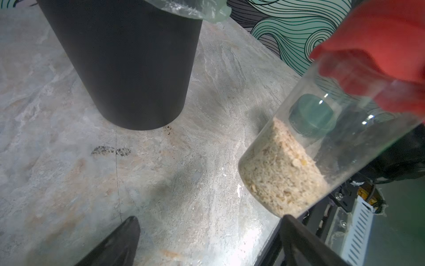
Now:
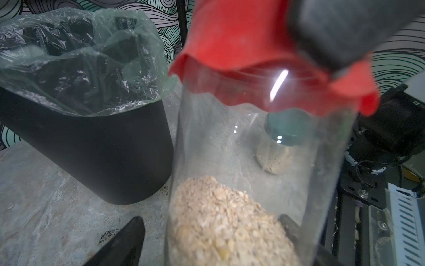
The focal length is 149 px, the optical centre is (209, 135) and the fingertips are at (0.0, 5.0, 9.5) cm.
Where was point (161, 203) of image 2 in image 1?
[161, 140]
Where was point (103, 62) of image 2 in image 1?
out of view
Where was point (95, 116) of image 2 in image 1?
[148, 2]
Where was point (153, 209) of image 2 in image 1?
[153, 142]
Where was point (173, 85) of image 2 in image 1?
[228, 14]
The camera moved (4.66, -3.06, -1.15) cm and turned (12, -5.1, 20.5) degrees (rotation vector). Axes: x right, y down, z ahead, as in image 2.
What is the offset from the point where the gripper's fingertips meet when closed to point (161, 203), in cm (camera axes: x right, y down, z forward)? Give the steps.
In image 1: (161, 140)
Lens distortion: small
Corrected for the turn = (161, 140) rotated by (-12, 5.1, -20.5) degrees = (184, 185)
Disparity in x = 184 − 161 = 23 px
Pixels from centre = 184 − 209 = -25 px
Depth = (focal length × move right − pixels from centre × move ahead) ÷ disparity = (149 × 4.66 − (-25) × (-1.15)) ÷ 23 = (694.34 − 28.75) ÷ 23 = 665.59 ÷ 23 = 28.9 cm
Right of the camera ≈ -9.4 cm
Down from the camera ≈ 12.3 cm
Offset = (right, down, depth) − fingertips = (-9.4, 12.3, 28.9) − (0.0, 5.0, 9.5) = (-9.4, 7.3, 19.4) cm
Is that point where the fingertips would close? no
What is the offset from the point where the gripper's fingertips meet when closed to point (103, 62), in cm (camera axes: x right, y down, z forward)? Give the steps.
In image 1: out of view, so can't triangulate
Estimated depth ≈ 13.0 cm
Right of the camera ≈ -9.3 cm
Down from the camera ≈ -6.0 cm
Offset = (right, down, depth) − fingertips = (-9.3, -6.0, 13.0) − (0.0, 5.0, 9.5) = (-9.3, -11.0, 3.5) cm
Is that point where the fingertips would close? no
